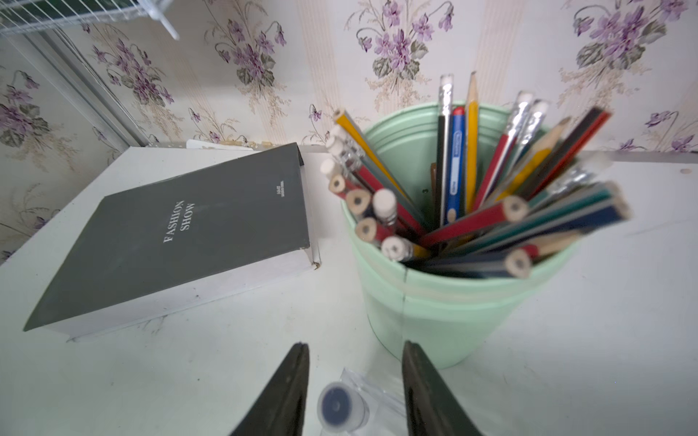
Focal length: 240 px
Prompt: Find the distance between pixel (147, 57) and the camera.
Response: 37.9 centimeters

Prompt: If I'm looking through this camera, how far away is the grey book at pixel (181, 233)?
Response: 26.3 centimeters

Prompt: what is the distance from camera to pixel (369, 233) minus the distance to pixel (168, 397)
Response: -13.4 centimeters

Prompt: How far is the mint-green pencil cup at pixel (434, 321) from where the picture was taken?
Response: 10.1 centimeters

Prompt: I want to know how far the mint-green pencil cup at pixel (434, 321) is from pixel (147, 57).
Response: 52.4 centimeters

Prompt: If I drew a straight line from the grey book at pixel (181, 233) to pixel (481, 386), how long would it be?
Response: 31.1 centimeters

